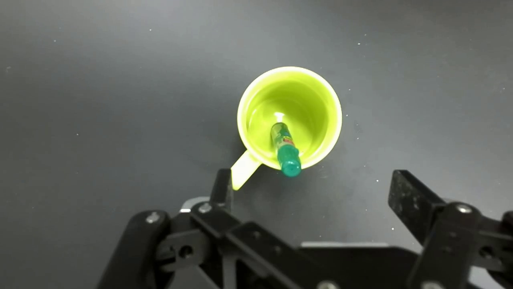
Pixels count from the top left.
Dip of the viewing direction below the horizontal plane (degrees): 87°
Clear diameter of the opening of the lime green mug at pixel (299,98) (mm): 77 millimetres
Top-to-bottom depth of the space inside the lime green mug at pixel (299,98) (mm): 94 millimetres
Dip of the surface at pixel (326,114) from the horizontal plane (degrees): 88°
